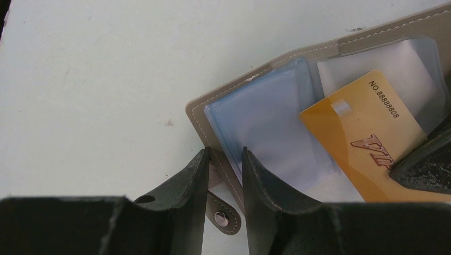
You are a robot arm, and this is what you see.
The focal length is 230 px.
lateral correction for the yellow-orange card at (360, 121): right
